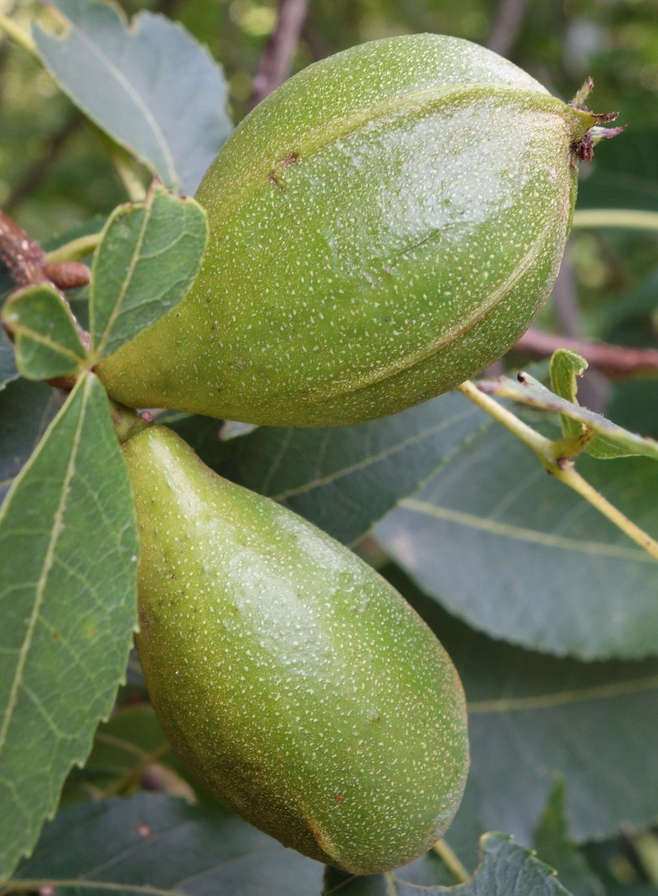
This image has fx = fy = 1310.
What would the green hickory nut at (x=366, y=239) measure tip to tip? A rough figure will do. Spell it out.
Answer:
Forty millimetres.
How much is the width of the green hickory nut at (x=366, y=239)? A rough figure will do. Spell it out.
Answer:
Twenty-five millimetres.
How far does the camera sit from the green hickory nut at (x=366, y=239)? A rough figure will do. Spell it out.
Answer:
Ninety-four millimetres.
